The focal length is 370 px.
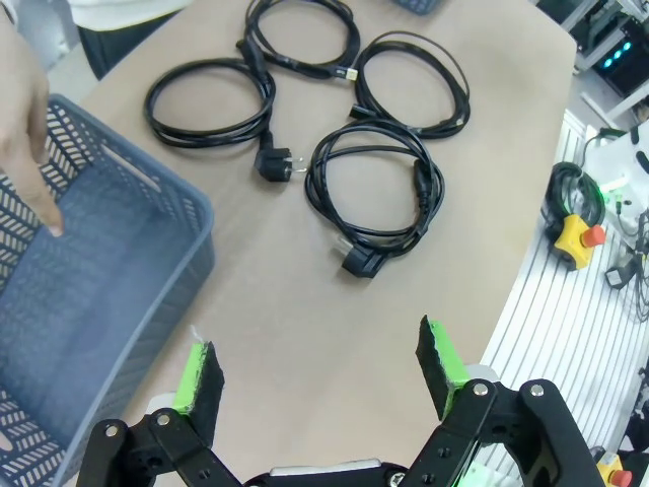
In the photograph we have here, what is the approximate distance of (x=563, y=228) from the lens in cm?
59.7

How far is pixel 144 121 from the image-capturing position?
0.39m

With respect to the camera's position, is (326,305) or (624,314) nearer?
(326,305)

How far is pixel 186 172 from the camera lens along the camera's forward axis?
1.263ft

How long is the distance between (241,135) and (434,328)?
333 millimetres

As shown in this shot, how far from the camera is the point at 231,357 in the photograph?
13.68 inches

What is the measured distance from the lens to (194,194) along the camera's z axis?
251 mm

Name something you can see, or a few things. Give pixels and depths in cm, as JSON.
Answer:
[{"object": "coil", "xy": [377, 196], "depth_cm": 41.8}]

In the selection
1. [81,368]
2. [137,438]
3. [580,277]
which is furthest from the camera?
[580,277]

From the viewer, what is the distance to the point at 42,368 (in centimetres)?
30.0

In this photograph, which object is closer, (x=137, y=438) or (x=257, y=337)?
(x=137, y=438)

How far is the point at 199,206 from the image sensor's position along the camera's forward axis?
0.862ft

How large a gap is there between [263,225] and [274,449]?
234 millimetres

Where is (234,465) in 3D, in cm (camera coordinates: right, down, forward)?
(-9.2, 21.9, 32.0)

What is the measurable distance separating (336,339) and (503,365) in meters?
0.35

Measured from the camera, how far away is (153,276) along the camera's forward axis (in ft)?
1.15

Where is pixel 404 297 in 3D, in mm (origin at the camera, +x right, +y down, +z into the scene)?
(86, 54, 395)

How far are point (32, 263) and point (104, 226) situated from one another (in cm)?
10.4
